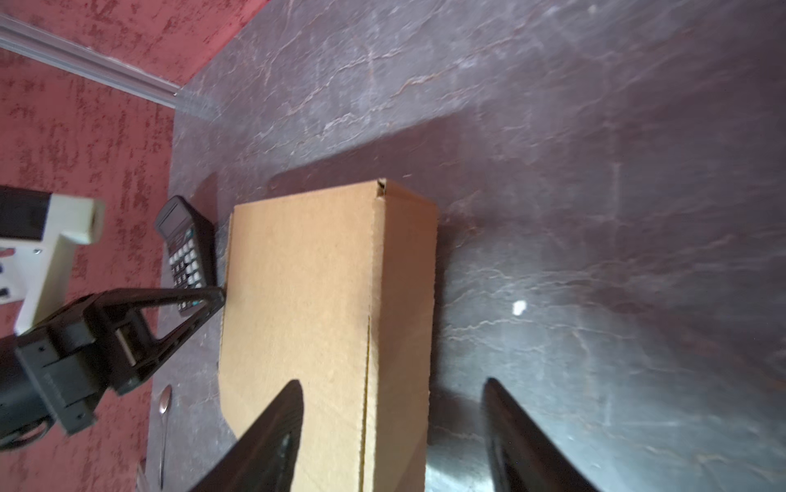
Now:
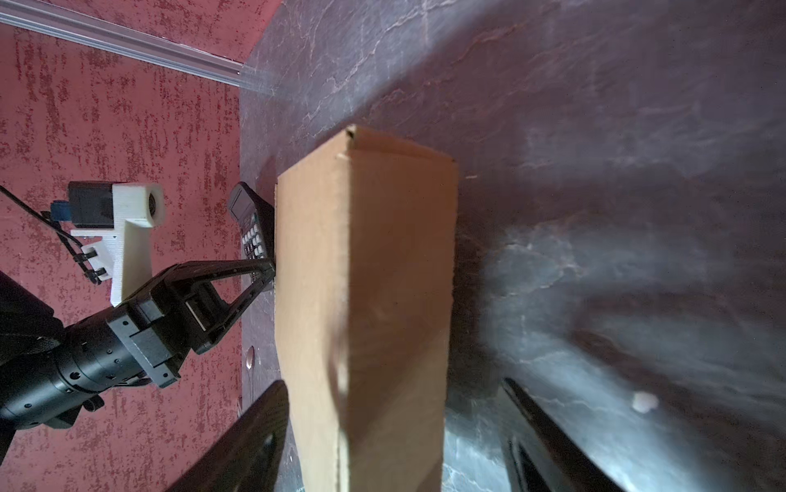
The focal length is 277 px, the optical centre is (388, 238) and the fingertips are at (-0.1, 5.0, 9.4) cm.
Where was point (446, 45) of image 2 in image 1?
[387, 84]
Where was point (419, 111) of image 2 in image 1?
[366, 129]
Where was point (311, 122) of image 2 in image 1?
[263, 140]
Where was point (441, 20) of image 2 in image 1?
[383, 66]
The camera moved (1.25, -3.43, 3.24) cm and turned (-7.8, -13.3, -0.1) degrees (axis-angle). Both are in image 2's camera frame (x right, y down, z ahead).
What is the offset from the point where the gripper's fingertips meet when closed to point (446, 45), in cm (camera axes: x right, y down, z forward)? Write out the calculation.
In image 1: (387, 84)
Lens distortion: small, but non-square pixels can throw off triangulation
Depth ≈ 14.4 cm
Right of the camera ≈ 3.1 cm
Down from the camera ≈ -9.4 cm
Offset = (right, down, depth) − fingertips = (3.1, -9.4, 14.4) − (-0.1, 5.0, 9.4) = (3.2, -14.4, 5.0) cm
Between the fingers? no
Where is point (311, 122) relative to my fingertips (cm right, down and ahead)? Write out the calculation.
In image 1: (263, 140)
Lens distortion: small
With the camera's turn undone = (263, 140) rotated by (7.8, 13.3, 0.1) degrees = (330, 104)
Shift in x = 330 − 311 = 19 px
Pixels from centre = 330 − 388 = -58 px
Depth = (focal length × move right − pixels from centre × move ahead) / shift = (277 × 1.25 − (-58) × 3.24) / 19 = (346.25 − (-187.92)) / 19 = 534.17 / 19 = 28.1 cm
Right of the camera ≈ -7.8 cm
Down from the camera ≈ -11.1 cm
Offset = (right, down, depth) − fingertips = (-7.8, -11.1, 28.1) − (-0.1, 5.0, 9.4) = (-7.7, -16.1, 18.7) cm
Between the fingers? no
